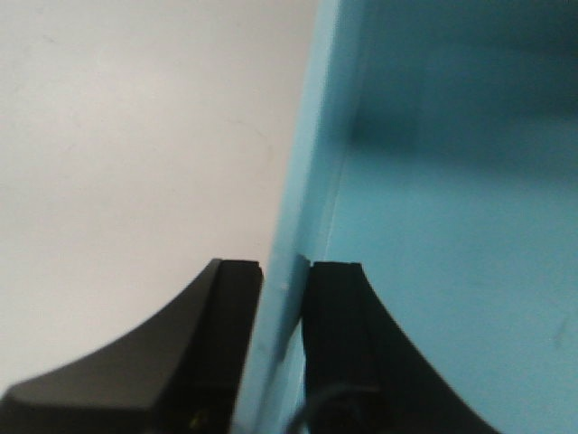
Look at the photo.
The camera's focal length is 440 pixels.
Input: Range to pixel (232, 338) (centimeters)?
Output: 8.3 cm
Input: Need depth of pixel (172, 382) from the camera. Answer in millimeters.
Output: 63 mm
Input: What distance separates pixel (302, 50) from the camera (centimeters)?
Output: 28.8 cm
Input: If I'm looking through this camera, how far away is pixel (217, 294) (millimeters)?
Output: 97 mm
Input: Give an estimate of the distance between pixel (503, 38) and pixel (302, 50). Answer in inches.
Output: 4.8 in
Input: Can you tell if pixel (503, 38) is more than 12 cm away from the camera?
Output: yes
